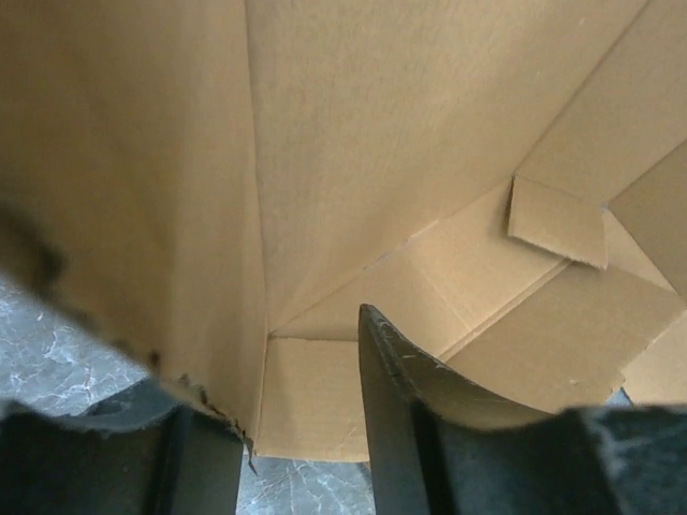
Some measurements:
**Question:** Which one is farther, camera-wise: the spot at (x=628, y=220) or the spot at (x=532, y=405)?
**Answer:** spot at (x=628, y=220)

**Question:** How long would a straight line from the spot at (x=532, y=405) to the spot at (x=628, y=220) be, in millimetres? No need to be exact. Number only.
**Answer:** 134

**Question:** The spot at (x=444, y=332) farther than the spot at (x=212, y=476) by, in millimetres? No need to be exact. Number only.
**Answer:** 157

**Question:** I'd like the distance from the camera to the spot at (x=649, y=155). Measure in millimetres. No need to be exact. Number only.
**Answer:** 258

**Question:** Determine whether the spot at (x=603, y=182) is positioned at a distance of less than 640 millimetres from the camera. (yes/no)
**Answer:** Yes.

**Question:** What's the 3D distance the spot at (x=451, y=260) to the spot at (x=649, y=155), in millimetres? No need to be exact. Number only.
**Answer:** 118

